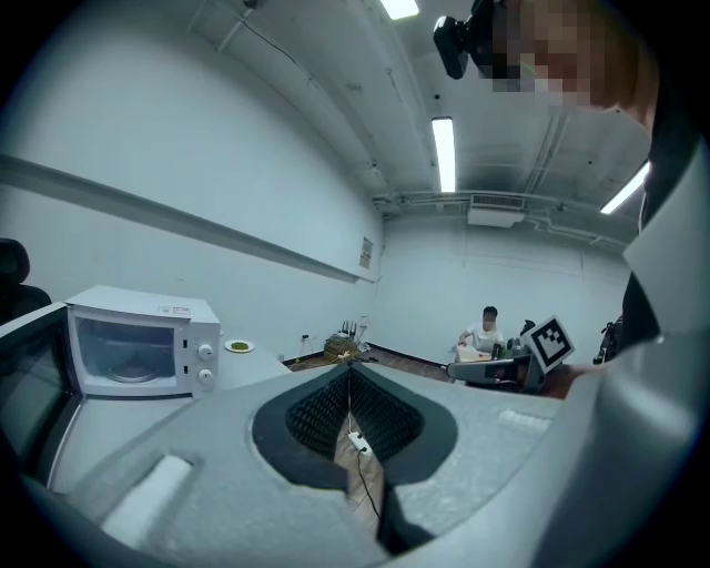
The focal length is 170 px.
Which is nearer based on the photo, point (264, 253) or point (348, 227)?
point (264, 253)

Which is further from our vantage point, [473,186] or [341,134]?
[473,186]

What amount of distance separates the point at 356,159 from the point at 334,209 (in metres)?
0.90

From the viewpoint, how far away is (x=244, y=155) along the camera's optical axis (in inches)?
44.60

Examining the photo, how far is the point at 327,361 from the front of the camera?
2.51 meters

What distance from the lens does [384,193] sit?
2.93m

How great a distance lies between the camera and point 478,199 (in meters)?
2.15

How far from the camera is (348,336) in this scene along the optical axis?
2848 mm

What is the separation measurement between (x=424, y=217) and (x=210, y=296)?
12.763 feet

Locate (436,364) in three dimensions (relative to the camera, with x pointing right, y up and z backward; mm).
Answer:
(1688, -1660, -2892)

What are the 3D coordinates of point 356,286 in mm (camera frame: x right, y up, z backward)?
(114, -125, -3236)

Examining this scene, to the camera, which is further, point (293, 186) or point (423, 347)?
point (423, 347)

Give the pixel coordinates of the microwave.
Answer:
[140,351]

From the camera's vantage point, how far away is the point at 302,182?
68.00 inches

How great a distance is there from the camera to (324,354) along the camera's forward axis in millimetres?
2647

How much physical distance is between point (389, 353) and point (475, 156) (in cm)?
385.3

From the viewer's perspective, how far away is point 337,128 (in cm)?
170.6

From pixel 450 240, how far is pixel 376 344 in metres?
2.73
